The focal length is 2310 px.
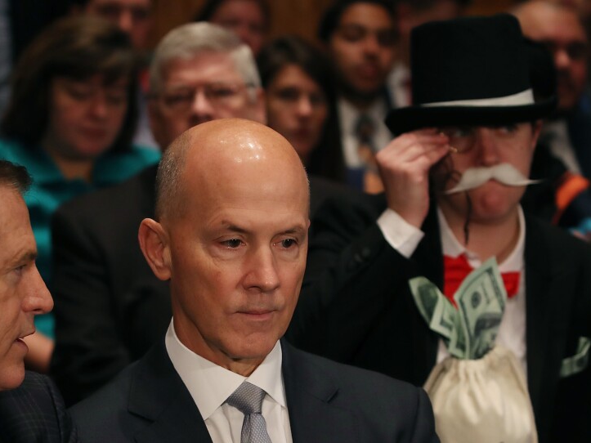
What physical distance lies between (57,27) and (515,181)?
3420mm

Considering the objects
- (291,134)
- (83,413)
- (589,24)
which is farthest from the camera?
(589,24)

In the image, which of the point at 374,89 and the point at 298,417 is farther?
the point at 374,89

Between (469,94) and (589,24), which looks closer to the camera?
(469,94)

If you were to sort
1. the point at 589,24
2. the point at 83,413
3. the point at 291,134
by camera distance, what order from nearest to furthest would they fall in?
the point at 83,413
the point at 291,134
the point at 589,24

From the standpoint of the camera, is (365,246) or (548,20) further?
(548,20)

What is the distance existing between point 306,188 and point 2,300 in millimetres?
771

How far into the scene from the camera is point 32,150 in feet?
29.9

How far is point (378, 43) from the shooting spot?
1107cm

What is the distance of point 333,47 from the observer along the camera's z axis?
1121 centimetres

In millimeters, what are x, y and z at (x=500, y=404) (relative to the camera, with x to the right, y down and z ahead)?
(503, 448, 5659)

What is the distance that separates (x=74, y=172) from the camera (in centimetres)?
924

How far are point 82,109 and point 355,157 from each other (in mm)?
2021

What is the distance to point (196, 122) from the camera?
7.62 meters

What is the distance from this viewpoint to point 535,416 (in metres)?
6.10

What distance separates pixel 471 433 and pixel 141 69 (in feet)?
13.8

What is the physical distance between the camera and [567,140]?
10621 millimetres

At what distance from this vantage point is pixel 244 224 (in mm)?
4490

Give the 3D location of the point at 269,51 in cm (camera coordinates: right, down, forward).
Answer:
(-11, -72, 978)

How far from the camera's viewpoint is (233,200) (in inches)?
177

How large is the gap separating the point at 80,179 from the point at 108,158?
13.8 inches

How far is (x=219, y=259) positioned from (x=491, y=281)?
1.62 meters

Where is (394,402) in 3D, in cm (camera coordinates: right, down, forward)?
(21, 39, 496)
